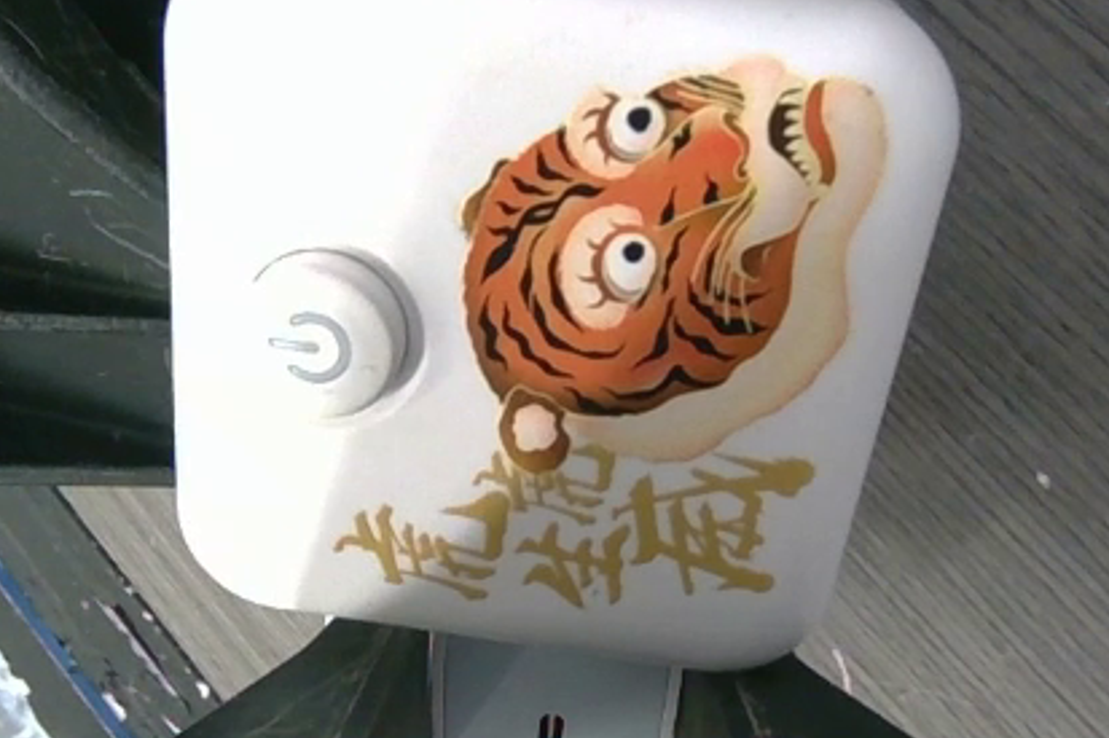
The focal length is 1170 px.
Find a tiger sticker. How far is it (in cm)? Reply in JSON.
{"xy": [659, 299], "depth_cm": 8.4}
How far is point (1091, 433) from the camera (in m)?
0.153
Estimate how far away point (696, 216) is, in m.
0.082
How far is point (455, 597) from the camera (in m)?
0.098
